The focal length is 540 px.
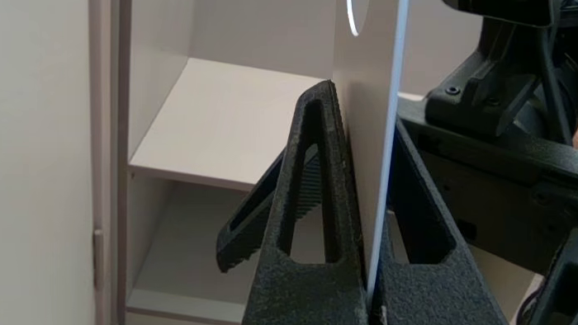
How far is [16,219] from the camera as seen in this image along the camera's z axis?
57.4 centimetres

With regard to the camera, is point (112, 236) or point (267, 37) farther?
point (267, 37)

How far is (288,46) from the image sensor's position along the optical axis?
52.70 inches

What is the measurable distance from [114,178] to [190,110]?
0.288 m

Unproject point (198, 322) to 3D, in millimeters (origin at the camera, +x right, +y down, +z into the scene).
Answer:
(-182, 320, 1091)

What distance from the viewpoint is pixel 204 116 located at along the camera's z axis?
1.112 m

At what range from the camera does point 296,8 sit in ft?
4.217

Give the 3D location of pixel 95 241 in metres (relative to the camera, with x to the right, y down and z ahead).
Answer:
(-0.321, 0.129, 0.893)

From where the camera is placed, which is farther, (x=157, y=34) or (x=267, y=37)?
(x=267, y=37)

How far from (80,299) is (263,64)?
2.417 feet

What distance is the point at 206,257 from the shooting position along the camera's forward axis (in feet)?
3.967

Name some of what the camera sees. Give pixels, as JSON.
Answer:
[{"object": "sign", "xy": [371, 93]}]

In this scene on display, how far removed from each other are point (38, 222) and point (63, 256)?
13.3cm

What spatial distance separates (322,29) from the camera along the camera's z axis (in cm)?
131.2

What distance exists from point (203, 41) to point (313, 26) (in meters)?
0.279

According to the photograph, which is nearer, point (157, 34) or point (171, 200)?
point (157, 34)

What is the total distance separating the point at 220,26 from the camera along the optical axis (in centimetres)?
130.9

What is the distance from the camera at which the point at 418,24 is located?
1209mm
